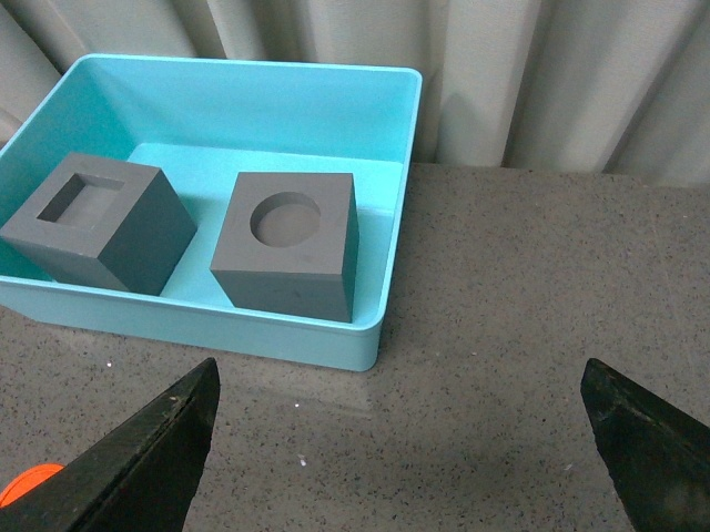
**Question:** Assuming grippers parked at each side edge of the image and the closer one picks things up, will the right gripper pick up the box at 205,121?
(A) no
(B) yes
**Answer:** A

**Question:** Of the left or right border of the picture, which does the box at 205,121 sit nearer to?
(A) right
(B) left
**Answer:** B

